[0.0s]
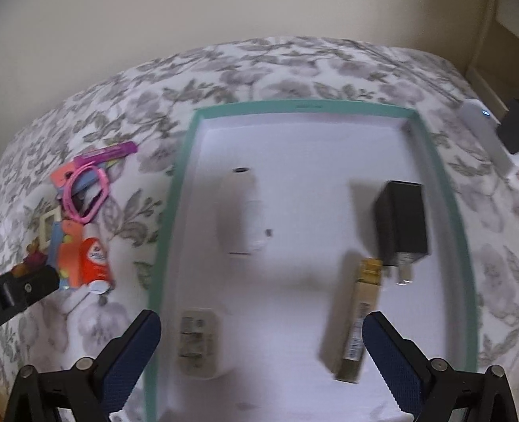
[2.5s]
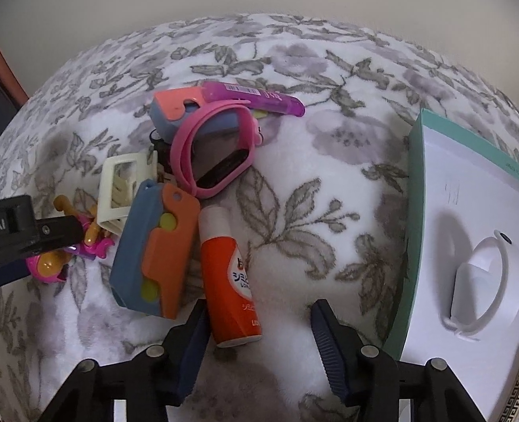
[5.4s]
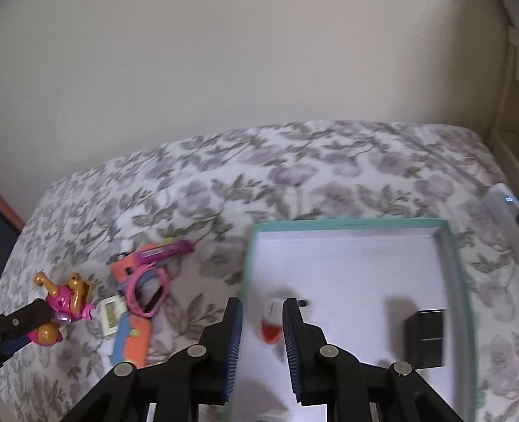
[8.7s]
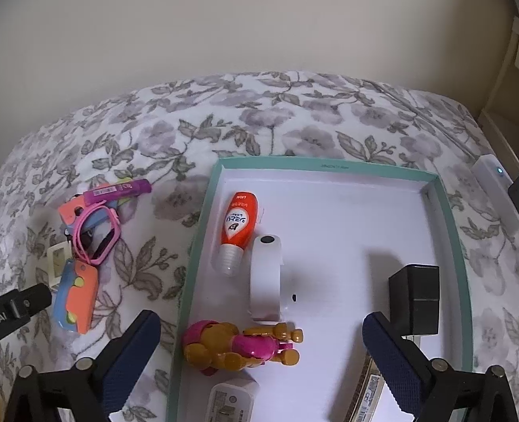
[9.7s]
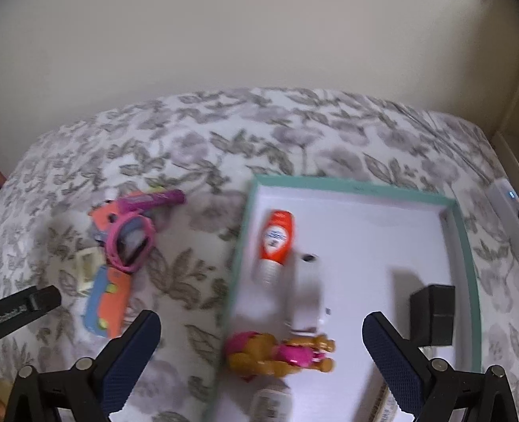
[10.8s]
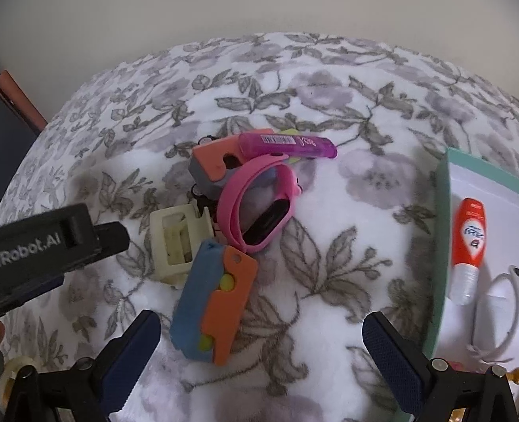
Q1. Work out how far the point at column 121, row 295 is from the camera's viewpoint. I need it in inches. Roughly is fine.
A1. 7

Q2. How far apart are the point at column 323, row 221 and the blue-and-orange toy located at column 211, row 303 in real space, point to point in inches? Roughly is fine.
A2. 4

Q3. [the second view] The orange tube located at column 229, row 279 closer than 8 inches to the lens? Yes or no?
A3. Yes

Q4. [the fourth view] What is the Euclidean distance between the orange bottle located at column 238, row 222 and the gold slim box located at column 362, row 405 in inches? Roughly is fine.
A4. 7

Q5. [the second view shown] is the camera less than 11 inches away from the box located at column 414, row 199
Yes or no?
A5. Yes

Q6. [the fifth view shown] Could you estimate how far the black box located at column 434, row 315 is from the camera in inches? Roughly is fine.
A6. 6

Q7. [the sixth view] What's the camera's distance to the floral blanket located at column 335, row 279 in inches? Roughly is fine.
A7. 6

